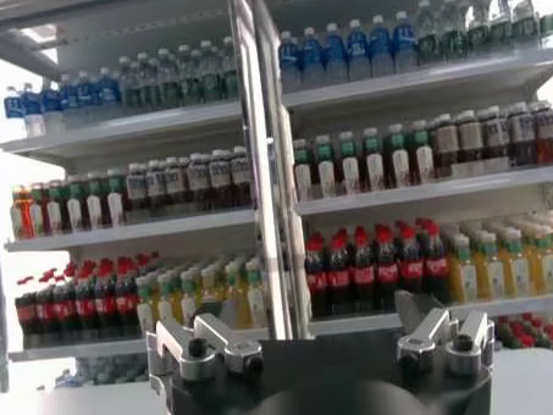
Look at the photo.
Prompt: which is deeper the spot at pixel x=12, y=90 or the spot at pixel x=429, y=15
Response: spot at pixel x=12, y=90

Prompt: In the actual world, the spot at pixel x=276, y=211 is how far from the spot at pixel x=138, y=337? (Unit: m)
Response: 0.61

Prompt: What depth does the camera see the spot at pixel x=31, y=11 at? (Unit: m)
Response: 1.39

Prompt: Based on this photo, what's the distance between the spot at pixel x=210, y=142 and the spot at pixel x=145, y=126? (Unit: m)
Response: 0.27

